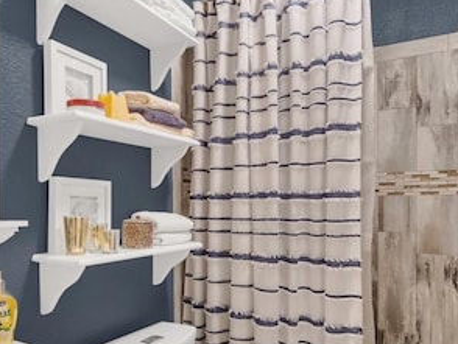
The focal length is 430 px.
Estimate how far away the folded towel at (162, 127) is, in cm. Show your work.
Edge pixels: (130, 116), (195, 135)
Actual size ≈ 23.6 cm
Size in pixels = sqrt((195 - 130)^2 + (135 - 116)^2) = 68 px
Depth = focal length * actual size / size in pixels = 430 * 23.6 / 68 = 149.2 cm
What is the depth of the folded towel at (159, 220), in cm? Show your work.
Edge pixels: (131, 217), (193, 221)
Actual size ≈ 22.8 cm
Size in pixels = sqrt((193 - 131)^2 + (221 - 217)^2) = 62 px
Depth = focal length * actual size / size in pixels = 430 * 22.8 / 62 = 158.1 cm
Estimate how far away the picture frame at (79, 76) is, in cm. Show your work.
Edge pixels: (52, 39), (52, 113)
Actual size ≈ 23.5 cm
Size in pixels = 113 - 39 = 74 px
Depth = focal length * actual size / size in pixels = 430 * 23.5 / 74 = 136.6 cm
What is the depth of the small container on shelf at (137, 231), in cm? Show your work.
Edge pixels: (121, 233), (154, 233)
Actual size ≈ 11.2 cm
Size in pixels = 154 - 121 = 33 px
Depth = focal length * actual size / size in pixels = 430 * 11.2 / 33 = 145.9 cm
